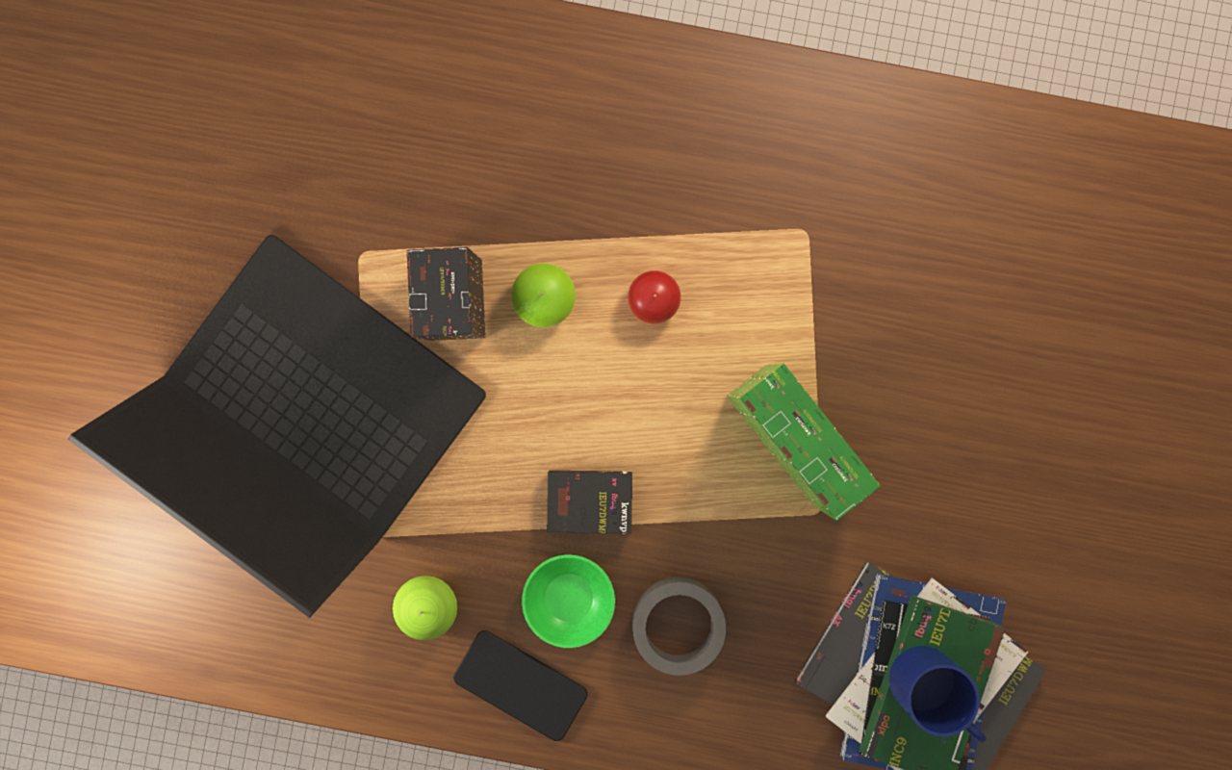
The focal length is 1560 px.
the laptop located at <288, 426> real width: 0.31 m.
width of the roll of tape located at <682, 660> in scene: 0.10 m.
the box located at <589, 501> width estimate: 0.09 m.
